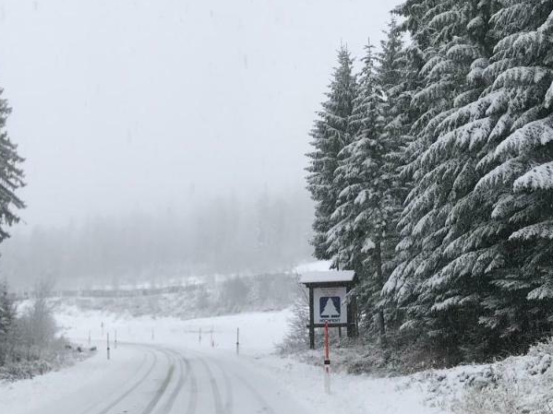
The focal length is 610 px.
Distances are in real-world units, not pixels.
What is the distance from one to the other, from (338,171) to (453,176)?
9970 mm

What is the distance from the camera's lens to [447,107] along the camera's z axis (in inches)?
704

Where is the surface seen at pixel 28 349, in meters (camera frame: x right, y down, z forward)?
(-12.90, 7.47, 32.55)

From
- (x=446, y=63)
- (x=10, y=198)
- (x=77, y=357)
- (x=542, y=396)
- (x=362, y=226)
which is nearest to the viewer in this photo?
(x=542, y=396)

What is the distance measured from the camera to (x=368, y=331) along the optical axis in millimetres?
29283

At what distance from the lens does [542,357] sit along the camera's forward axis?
11096mm

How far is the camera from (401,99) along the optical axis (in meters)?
22.3

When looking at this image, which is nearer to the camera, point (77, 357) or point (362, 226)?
point (362, 226)

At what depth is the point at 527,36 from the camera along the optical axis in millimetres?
13097

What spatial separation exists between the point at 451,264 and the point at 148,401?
27.6 feet

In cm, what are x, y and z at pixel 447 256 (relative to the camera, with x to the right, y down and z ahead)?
(482, 140, 1690)

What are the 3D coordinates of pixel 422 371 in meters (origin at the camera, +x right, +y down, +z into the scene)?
(4.19, 4.69, 17.23)

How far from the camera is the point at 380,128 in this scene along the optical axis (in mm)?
24180

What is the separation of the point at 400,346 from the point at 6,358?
17.5 meters

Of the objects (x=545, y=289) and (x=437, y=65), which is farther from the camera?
(x=437, y=65)

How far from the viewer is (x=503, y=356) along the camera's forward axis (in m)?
15.3

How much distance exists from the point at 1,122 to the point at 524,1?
21.8m

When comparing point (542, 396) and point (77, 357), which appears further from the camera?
point (77, 357)

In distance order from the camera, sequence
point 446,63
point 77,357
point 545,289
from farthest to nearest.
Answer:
point 77,357, point 446,63, point 545,289

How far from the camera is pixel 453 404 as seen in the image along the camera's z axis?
11.4 m

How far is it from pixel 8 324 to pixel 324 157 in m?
18.0

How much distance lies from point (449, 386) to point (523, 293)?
314 cm

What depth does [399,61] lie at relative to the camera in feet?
79.9
